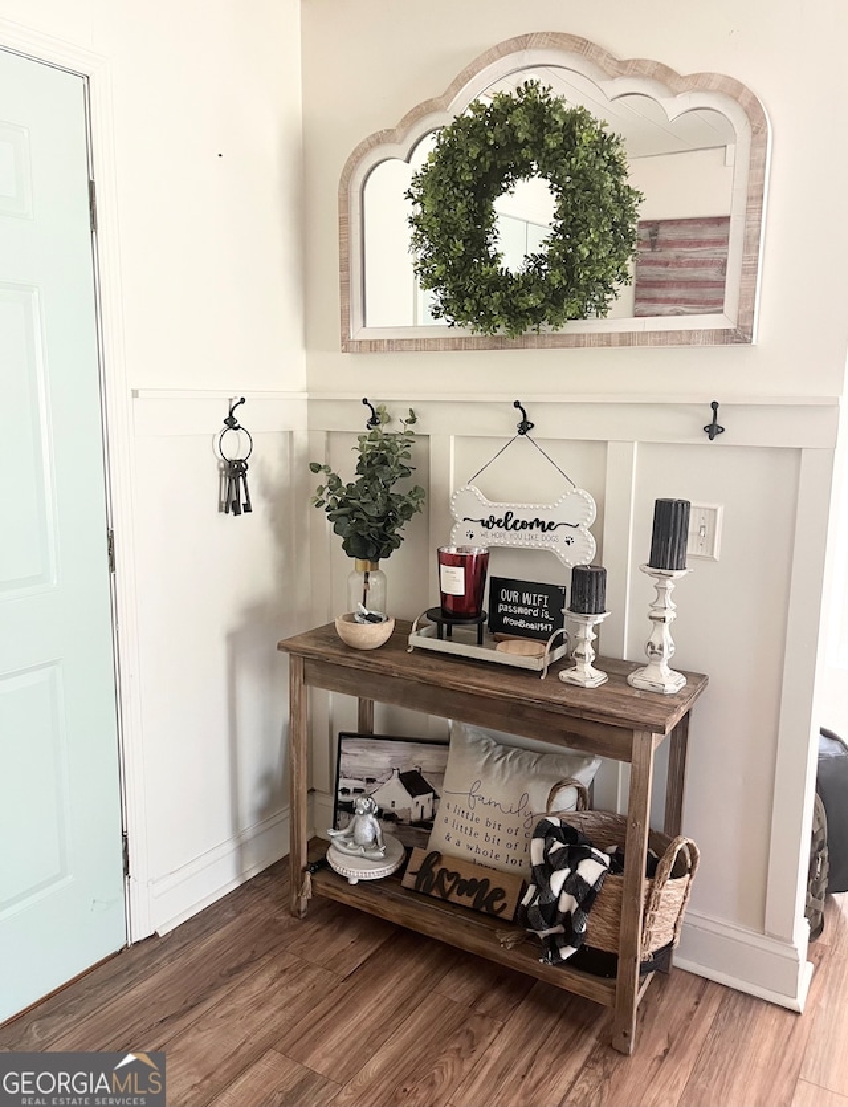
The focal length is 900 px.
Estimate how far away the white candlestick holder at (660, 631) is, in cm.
196.3
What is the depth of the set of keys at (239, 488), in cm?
237.3
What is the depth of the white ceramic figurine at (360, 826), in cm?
234.8
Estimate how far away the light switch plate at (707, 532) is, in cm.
205.1
